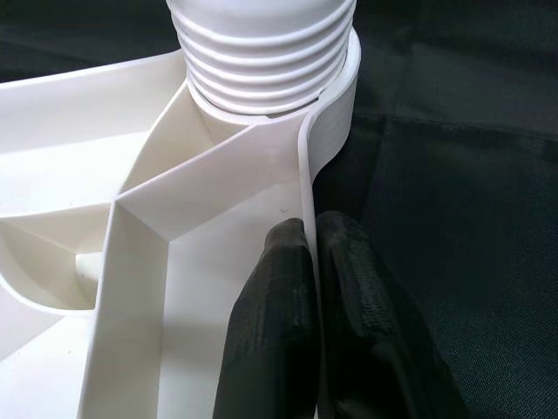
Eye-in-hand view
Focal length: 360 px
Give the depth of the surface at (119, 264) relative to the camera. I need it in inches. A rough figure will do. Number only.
4

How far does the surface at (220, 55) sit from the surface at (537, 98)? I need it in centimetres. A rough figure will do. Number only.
13

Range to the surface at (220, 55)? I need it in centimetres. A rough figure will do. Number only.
10

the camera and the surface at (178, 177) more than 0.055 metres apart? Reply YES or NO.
YES

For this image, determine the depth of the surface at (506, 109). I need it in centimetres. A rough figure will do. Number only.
14

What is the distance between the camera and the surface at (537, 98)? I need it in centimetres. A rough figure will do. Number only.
14

